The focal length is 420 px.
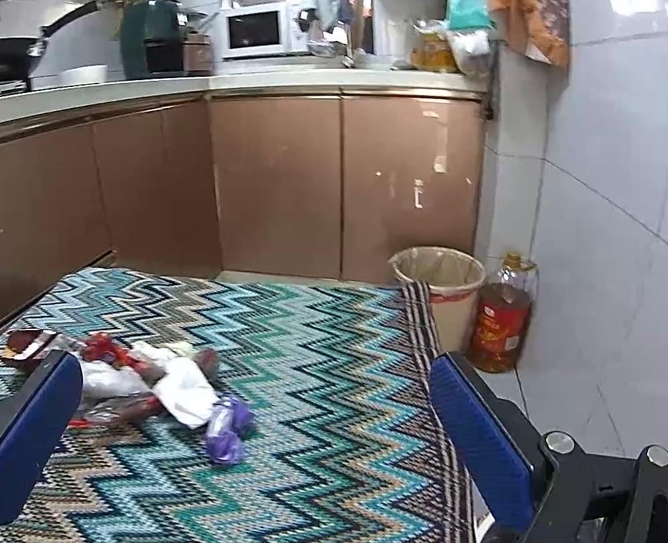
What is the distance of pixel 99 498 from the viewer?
0.891ft

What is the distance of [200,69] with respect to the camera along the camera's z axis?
60.52 inches

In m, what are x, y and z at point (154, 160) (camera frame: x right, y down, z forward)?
(-0.470, -0.292, 0.992)

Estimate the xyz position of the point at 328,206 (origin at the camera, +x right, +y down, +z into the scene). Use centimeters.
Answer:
(-1.5, -21.4, 136.6)

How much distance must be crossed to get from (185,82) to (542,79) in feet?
3.356

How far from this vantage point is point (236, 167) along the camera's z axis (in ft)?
4.437

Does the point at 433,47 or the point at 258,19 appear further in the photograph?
the point at 258,19

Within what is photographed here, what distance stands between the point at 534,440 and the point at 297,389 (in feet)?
1.211

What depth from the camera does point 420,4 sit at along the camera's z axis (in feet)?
4.915

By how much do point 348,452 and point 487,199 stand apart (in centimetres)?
102.3

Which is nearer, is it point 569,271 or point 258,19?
point 569,271

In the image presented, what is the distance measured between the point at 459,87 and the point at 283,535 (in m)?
1.209

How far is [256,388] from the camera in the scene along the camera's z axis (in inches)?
16.82

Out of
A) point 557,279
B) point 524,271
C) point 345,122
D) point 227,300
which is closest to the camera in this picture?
point 227,300

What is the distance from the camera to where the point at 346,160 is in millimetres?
1289

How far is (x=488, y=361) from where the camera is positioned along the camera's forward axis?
3.768 feet

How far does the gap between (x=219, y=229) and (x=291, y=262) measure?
28.9 cm

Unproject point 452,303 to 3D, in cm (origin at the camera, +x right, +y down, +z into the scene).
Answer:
(31.4, 8.7, 106.4)

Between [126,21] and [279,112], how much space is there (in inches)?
26.80

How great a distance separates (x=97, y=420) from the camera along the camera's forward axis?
320mm

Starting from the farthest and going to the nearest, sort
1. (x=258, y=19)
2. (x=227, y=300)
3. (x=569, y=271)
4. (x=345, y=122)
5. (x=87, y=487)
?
1. (x=258, y=19)
2. (x=345, y=122)
3. (x=569, y=271)
4. (x=227, y=300)
5. (x=87, y=487)

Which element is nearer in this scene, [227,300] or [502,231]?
[227,300]

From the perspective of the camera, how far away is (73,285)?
0.585 m
